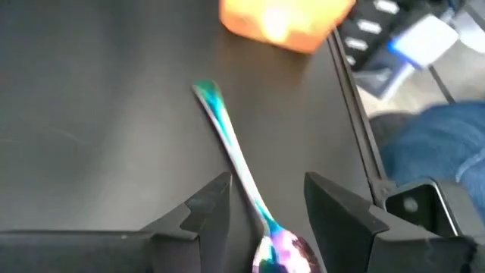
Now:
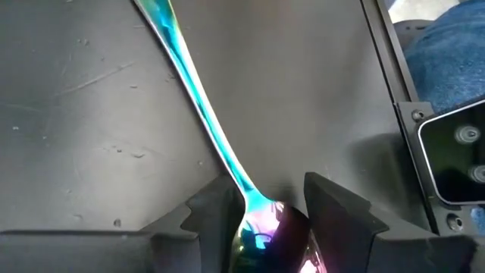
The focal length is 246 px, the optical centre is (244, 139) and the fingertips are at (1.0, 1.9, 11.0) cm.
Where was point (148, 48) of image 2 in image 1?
[196, 117]
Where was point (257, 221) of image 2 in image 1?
[272, 244]
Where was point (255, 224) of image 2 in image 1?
[271, 246]
